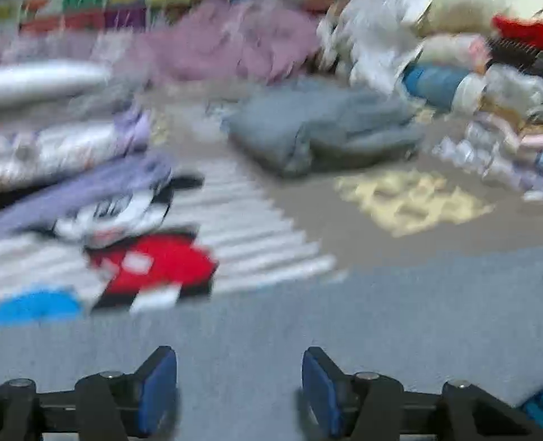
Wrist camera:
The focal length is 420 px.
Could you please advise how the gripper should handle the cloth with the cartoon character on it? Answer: Pinch a loose edge or fold gently and lift it slowly so that it doesn't snag or drag other fabrics along.
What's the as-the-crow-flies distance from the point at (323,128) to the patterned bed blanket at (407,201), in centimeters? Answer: 11.8 centimetres
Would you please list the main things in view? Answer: There are several folded or bundled fabrics, including a striped one with a cartoon character, a grey-blue one and a pinkish-purple one, along with a yellow patterned patch and two blue-tipped gripper fingers.
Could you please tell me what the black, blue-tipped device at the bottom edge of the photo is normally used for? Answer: Gripping and picking up objects
